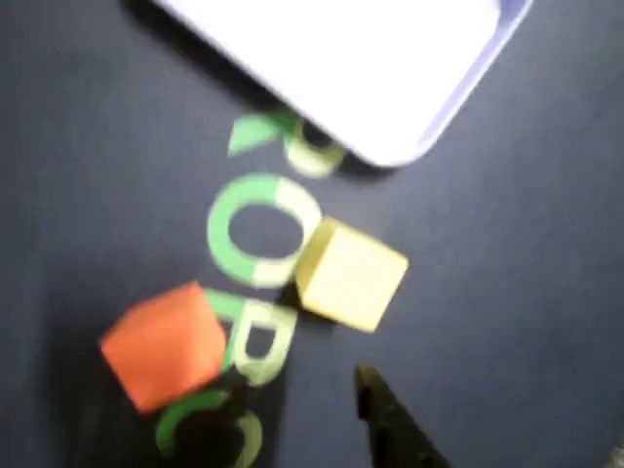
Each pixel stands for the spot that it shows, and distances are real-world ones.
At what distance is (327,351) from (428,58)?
0.381ft

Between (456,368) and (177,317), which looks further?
(456,368)

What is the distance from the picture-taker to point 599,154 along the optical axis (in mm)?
138

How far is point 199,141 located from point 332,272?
0.063 meters

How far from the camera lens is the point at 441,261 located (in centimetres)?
13.7

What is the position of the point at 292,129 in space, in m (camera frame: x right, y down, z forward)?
(-0.006, -0.039, 0.119)

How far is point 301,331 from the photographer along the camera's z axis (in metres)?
0.136

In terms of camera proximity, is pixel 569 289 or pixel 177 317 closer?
pixel 177 317

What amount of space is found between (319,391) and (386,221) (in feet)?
0.249

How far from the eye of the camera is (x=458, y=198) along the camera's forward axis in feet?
0.434

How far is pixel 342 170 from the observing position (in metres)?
0.124

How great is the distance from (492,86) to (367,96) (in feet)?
0.158

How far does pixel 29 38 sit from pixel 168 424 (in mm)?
145

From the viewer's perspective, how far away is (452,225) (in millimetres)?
134

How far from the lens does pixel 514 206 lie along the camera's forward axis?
0.137 meters

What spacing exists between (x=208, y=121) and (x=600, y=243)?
16.9 cm

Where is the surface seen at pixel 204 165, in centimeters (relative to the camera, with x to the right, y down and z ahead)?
(-3.7, -2.5, 11.7)

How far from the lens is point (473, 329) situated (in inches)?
5.75

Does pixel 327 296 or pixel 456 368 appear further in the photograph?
pixel 456 368

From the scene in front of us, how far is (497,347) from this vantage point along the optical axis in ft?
0.491

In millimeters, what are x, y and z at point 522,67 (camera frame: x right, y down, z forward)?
(79, -63, 125)
